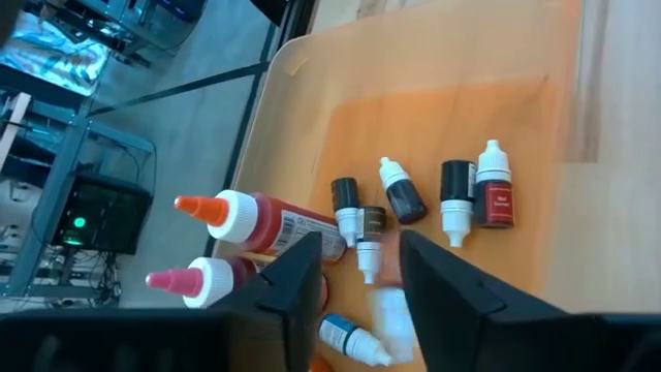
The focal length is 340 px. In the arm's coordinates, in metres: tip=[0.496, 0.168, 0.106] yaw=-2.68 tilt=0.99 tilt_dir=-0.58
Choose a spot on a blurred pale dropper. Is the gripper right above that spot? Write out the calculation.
Blurred pale dropper: at (390, 309)
Where the gripper would land: (465, 289)
Error right in the image ≈ -0.046 m
Error up in the image ≈ -0.007 m
Image right, in the arm's axes = (cos(yaw), sin(yaw)) = (cos(-2.68), sin(-2.68)) = (-0.895, -0.445)
Image up, in the arm's axes = (-sin(yaw), cos(yaw)) = (0.445, -0.895)
Move = error right * image right + error up * image up = -0.046 * (-0.895, -0.445) + (-0.007) * (0.445, -0.895) = (0.038, 0.027) m
New position = tip + move = (0.496, 0.168) + (0.038, 0.027) = (0.534, 0.195) m
Distance to move = sqrt(0.038^2 + 0.027^2) = 0.047 m
Lined up (within 0.02 m)? 0.047 >= 0.02, so no
